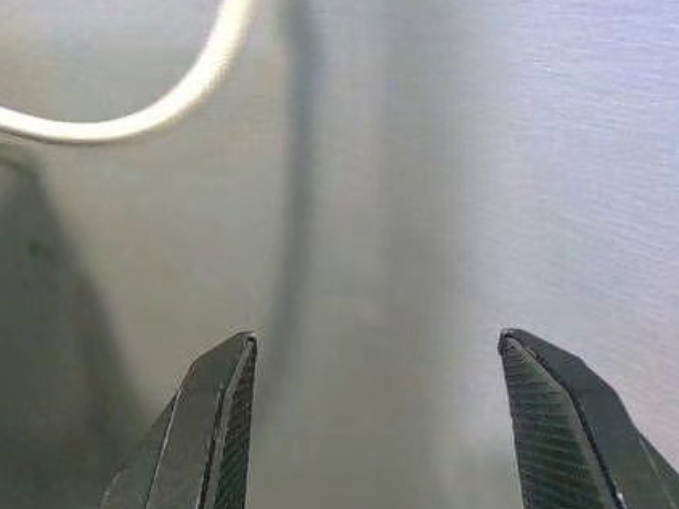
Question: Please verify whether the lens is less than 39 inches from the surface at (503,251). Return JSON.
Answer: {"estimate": true}

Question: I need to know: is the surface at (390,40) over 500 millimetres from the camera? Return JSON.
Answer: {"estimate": true}

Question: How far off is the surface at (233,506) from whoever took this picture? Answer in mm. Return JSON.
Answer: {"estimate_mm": 85}

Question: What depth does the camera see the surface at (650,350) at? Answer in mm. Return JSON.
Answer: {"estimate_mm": 294}

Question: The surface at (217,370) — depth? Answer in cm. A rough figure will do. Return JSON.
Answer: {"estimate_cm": 9}

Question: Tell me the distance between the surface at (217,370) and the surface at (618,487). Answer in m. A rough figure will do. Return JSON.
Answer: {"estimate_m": 0.05}

